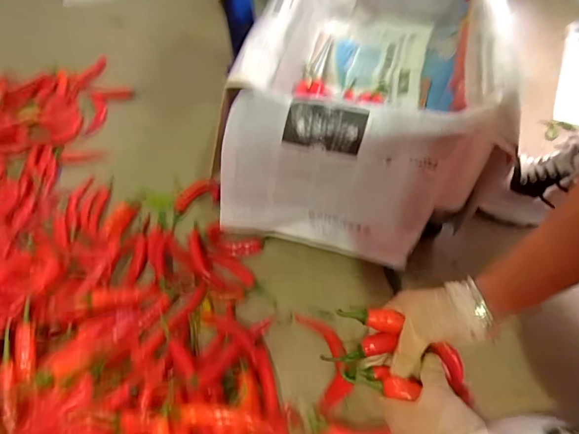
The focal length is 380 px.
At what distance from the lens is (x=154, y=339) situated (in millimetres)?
513

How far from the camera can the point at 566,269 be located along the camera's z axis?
32.4cm

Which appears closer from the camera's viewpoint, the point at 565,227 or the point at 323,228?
the point at 565,227

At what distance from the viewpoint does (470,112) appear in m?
0.408

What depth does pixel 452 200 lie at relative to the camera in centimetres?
48.0

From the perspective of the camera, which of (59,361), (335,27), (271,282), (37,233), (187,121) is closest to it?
(59,361)

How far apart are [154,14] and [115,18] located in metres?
0.121

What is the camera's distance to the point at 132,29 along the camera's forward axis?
1252 mm

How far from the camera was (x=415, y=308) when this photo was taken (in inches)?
14.63

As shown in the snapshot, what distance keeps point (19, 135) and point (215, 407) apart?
0.724 metres

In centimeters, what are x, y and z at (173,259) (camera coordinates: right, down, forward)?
(-18.4, 6.8, 60.8)

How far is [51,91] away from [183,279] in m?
0.640

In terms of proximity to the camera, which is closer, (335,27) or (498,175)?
(498,175)

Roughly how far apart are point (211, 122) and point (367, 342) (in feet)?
2.194

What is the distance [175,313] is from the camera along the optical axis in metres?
0.541

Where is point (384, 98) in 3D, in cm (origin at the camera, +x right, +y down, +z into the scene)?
(15.0, -18.8, 61.0)

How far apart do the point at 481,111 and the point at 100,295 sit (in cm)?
52.2

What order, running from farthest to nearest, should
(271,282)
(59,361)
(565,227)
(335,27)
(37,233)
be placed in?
1. (335,27)
2. (37,233)
3. (271,282)
4. (59,361)
5. (565,227)

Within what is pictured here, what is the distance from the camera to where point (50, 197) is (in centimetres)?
68.9

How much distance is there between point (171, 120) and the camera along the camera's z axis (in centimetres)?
86.5

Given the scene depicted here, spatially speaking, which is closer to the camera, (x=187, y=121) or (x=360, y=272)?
(x=360, y=272)

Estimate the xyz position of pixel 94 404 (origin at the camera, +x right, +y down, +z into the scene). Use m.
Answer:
(-0.218, 0.210, 0.429)

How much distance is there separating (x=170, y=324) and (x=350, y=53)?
1.819ft
